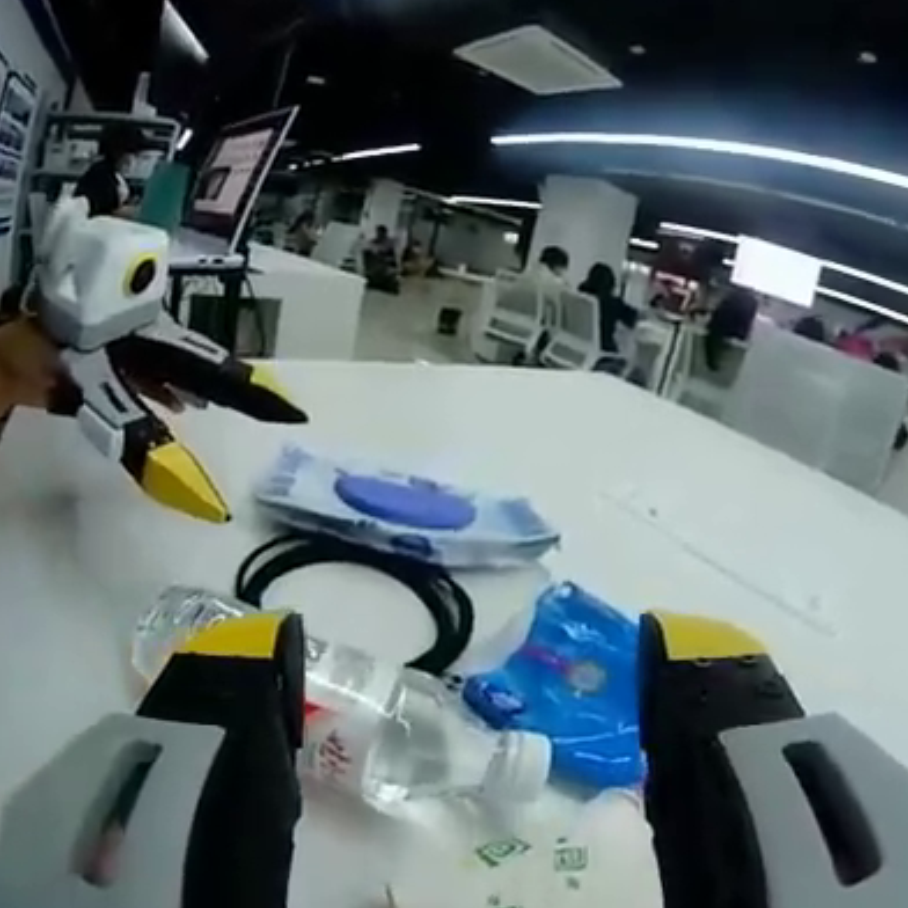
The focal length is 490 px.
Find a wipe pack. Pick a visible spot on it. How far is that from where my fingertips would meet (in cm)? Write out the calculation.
Where the fingertips would meet: at (503, 601), depth ≈ 12.8 cm
Wipe pack: at (399, 513), depth ≈ 32.7 cm
Ahead = object depth − fingertip depth = 32.7 − 12.8 = 19.9 cm
Right of the fingertips ≈ -5.4 cm
Down from the fingertips ≈ 2.1 cm
Distance = √(ahead² + right² + down²) = √(19.9² + (-5.4)² + 2.1²) = 20.7 cm
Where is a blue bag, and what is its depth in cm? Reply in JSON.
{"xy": [568, 686], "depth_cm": 19.3}
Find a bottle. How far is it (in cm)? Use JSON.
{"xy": [387, 737], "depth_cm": 14.1}
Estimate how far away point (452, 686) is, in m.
0.223
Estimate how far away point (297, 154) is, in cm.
496.7
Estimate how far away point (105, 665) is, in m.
0.166
